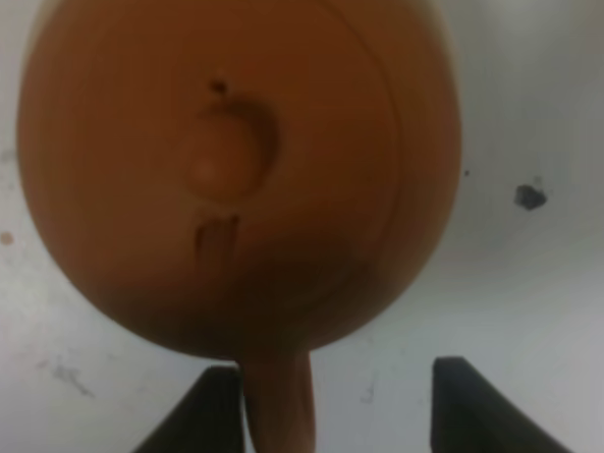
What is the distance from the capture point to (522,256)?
0.18 metres

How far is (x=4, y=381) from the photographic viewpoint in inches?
7.05

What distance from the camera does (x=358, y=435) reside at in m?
0.19

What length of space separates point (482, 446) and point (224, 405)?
41 mm

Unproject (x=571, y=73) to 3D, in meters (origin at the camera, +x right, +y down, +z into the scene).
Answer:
(0.072, -0.041, 0.166)

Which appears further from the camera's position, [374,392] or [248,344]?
[374,392]

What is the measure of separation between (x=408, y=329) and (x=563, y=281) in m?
0.05

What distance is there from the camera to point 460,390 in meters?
0.10

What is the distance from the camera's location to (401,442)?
0.19 metres

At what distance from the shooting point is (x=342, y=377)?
0.18 m

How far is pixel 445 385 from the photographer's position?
0.334 feet

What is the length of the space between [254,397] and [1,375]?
0.328ft

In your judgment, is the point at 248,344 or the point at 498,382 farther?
the point at 498,382

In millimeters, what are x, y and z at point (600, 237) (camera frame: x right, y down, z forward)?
(85, 3, 176)

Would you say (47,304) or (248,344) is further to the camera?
(47,304)

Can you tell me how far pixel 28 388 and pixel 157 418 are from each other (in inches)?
1.50

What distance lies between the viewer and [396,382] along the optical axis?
18.4 cm

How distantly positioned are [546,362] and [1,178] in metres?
0.16

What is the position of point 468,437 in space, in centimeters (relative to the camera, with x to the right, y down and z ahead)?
(2.5, 3.1, 9.1)

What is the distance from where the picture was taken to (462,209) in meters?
0.17

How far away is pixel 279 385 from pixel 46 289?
90 millimetres
